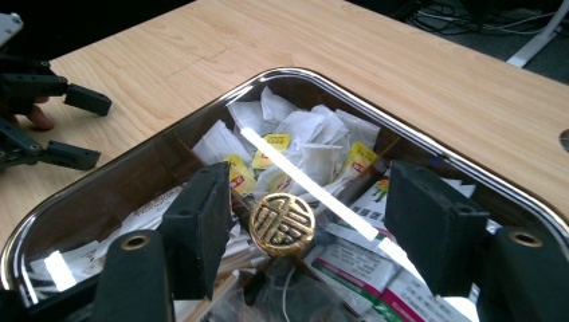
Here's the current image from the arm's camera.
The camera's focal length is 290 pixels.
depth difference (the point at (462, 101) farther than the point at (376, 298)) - 16 centimetres
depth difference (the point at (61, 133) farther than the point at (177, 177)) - 6 centimetres
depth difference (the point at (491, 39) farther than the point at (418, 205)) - 146 centimetres
